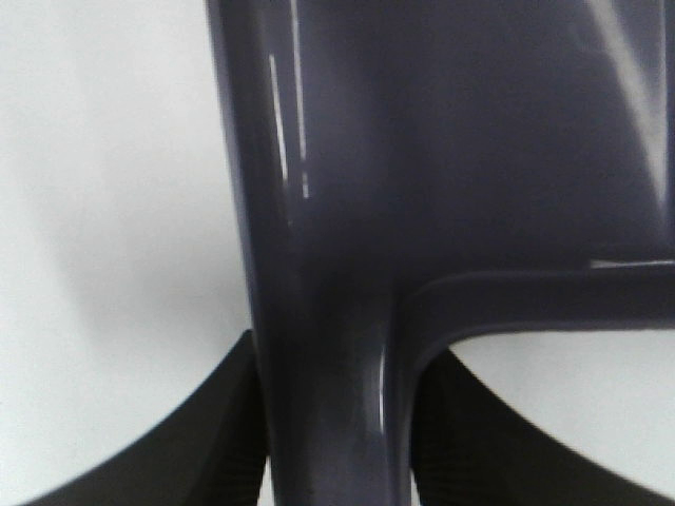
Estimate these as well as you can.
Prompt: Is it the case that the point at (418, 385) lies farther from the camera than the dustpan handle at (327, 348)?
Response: no

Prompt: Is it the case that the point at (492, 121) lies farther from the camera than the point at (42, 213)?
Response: no

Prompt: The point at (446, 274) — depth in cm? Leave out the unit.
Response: 12.6

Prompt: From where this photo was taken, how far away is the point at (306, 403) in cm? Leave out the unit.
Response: 13.4

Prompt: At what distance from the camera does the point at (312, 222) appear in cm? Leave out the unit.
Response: 12.6

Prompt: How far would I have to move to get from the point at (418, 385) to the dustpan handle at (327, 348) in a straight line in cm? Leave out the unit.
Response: 3.5

